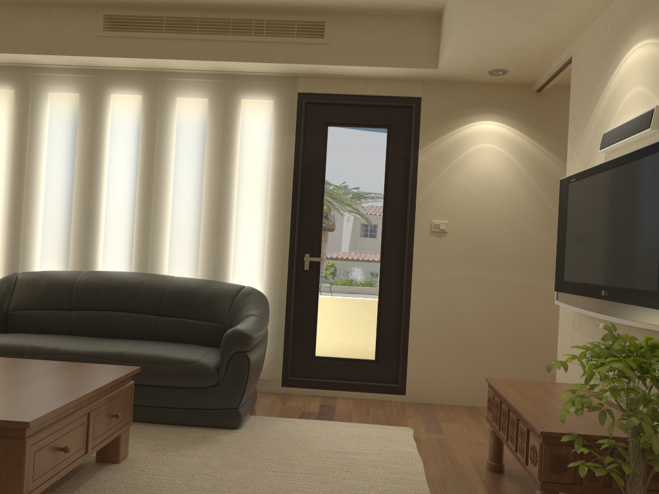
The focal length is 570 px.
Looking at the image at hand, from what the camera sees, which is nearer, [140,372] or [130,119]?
[140,372]

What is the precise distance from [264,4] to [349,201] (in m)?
1.64

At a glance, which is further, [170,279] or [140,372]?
[170,279]

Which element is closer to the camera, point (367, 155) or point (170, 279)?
point (170, 279)

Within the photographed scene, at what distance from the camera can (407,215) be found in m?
4.62

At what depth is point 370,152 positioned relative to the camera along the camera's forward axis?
4.70m

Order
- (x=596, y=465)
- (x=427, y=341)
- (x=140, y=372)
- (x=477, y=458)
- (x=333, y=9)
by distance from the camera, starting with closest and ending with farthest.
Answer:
(x=596, y=465) < (x=477, y=458) < (x=140, y=372) < (x=333, y=9) < (x=427, y=341)

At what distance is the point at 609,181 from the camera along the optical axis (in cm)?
275

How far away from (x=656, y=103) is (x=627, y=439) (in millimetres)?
1466

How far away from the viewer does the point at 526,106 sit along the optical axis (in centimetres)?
458

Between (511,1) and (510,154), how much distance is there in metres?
1.62

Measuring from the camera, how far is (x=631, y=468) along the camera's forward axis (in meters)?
1.91

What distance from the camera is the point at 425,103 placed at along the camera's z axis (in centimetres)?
463

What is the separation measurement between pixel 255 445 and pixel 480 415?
185cm

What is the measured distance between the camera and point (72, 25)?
4.50m

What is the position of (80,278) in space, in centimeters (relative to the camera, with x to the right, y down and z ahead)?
(-192, 24, 440)

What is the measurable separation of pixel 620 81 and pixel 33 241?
4.45 meters

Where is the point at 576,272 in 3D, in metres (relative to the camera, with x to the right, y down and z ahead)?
(1.34, 0.14, 3.11)

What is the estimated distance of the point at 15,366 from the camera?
294 cm

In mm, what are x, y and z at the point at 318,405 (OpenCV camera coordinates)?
(-81, 1205, 4335)

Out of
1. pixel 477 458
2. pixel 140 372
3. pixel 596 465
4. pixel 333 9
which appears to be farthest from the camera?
pixel 333 9

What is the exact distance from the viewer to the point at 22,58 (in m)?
4.62

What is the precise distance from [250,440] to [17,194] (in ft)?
9.85
